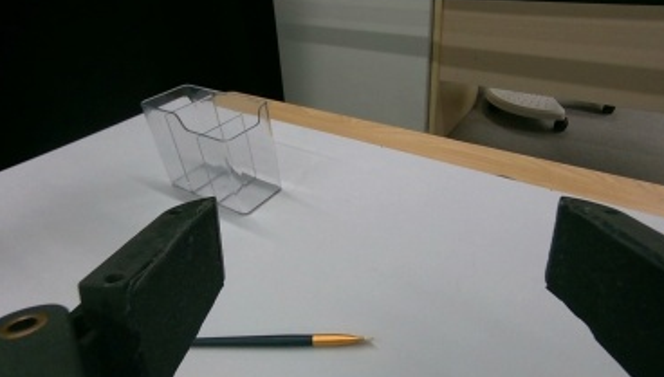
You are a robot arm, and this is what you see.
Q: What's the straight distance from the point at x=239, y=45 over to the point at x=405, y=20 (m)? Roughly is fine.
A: About 0.6 meters, straight-line.
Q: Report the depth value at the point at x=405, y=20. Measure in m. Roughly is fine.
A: Estimated at 1.4 meters.
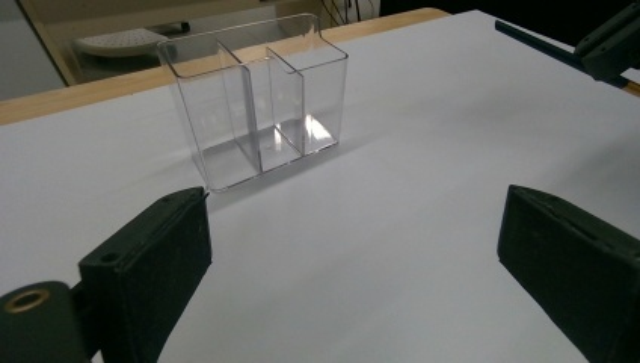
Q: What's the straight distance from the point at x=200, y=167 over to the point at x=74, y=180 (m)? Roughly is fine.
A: About 0.1 meters, straight-line.
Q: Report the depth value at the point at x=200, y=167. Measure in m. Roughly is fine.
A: Estimated at 0.3 meters.
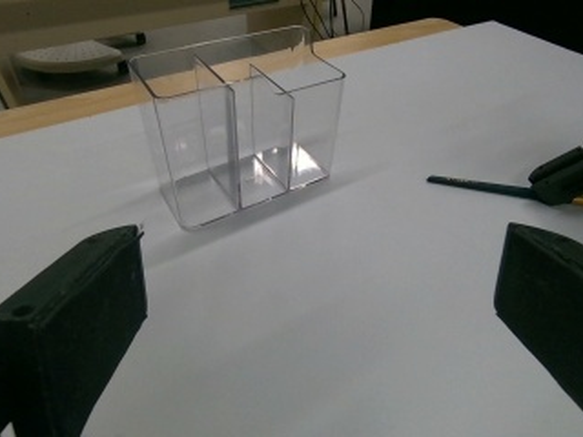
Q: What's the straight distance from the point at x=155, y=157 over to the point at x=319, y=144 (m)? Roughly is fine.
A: About 0.1 meters, straight-line.
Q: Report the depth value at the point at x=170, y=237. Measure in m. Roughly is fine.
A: Estimated at 0.3 meters.
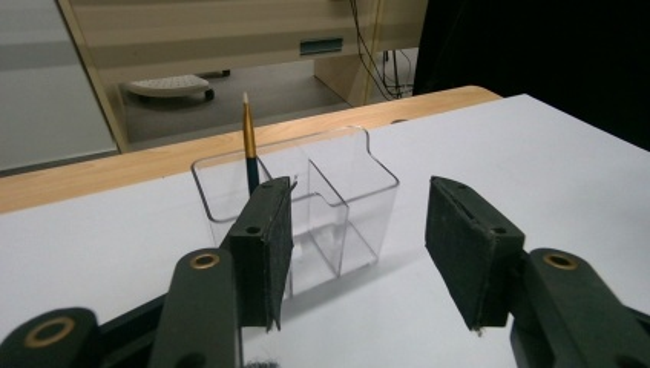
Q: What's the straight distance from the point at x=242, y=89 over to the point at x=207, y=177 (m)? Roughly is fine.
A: About 1.8 meters, straight-line.
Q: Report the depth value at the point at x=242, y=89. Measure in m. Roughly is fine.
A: Estimated at 1.9 meters.
